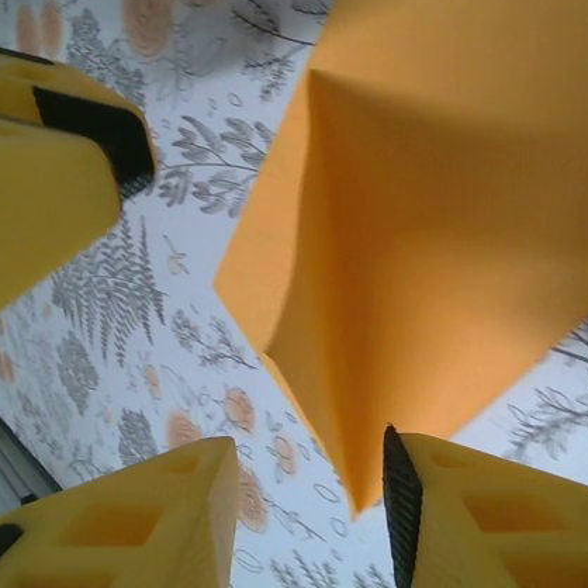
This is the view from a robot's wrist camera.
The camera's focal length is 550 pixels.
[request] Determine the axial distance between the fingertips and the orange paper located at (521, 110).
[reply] 1.7 inches
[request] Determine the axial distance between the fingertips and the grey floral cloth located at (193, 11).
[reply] 5.5 inches
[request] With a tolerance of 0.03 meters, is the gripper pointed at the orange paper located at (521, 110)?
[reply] no
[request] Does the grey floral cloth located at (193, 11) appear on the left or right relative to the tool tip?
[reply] left
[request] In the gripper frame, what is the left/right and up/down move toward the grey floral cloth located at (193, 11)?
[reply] left: 1.6 inches, then up: 2.6 inches
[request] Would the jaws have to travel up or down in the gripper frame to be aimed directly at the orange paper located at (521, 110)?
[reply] up
